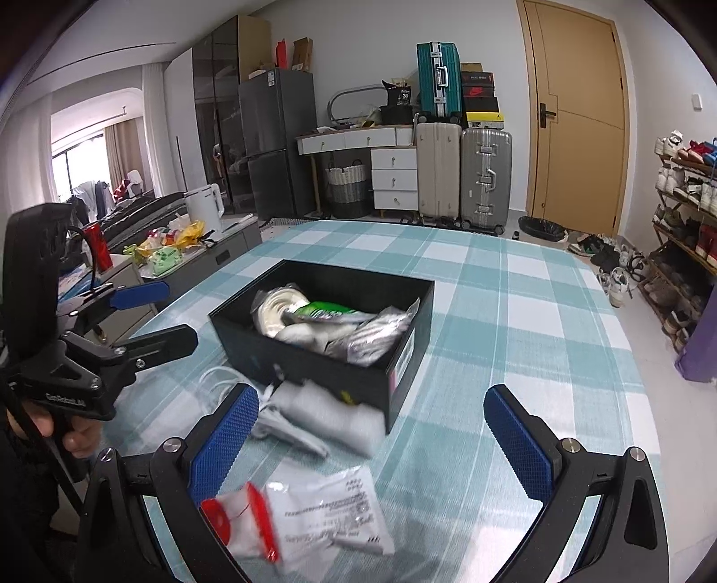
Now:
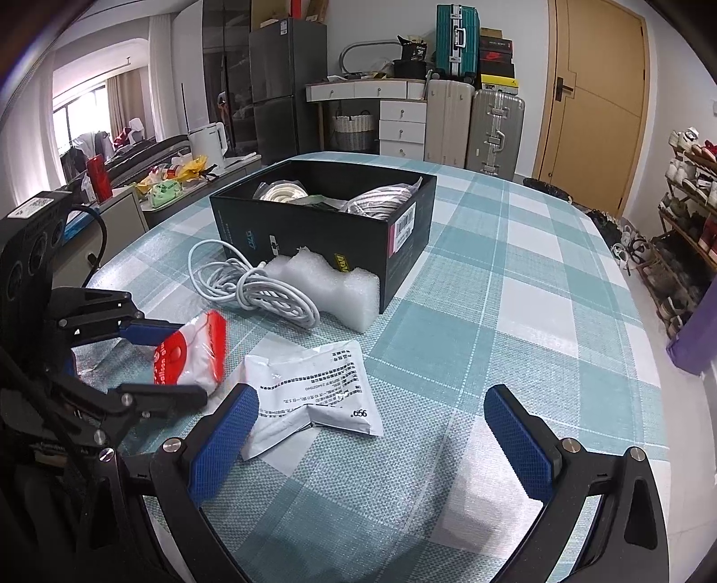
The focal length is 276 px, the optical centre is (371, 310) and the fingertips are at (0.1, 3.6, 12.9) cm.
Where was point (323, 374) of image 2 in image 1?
[339, 502]
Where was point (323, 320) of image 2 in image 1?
[334, 447]
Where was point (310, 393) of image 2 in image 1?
[329, 519]
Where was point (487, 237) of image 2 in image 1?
[488, 322]
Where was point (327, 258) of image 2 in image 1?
[333, 391]
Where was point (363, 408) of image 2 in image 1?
[376, 535]
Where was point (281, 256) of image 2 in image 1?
[288, 383]
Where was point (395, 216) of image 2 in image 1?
[394, 356]
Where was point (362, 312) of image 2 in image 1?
[369, 444]
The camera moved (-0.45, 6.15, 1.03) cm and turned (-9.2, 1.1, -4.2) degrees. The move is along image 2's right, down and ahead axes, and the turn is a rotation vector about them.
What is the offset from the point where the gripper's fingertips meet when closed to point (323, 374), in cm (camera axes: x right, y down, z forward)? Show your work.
Same point in image 1: (339, 502)
Lens distortion: too large to triangulate
Depth ≈ 15.4 cm
Right of the camera ≈ -2.8 cm
Down from the camera ≈ 3.7 cm
From the fingertips = (right, down, depth) − fingertips = (-2.8, 3.7, 15.4) − (0.1, 3.6, 12.9) = (-2.9, 0.1, 2.5) cm
Between the fingers? no
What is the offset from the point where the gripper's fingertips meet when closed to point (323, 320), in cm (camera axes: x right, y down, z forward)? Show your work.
Same point in image 1: (334, 447)
Lens distortion: too large to triangulate
Depth ≈ 19.5 cm
Right of the camera = (x − centre x) × depth / focal length = (323 − 371) × 19.5 / 276 = -3.4 cm
Down from the camera = (y − centre y) × depth / focal length = (320 − 310) × 19.5 / 276 = 0.7 cm
From the fingertips = (right, down, depth) − fingertips = (-3.4, 0.7, 19.5) − (0.1, 3.6, 12.9) = (-3.5, -2.9, 6.6) cm
Between the fingers? no
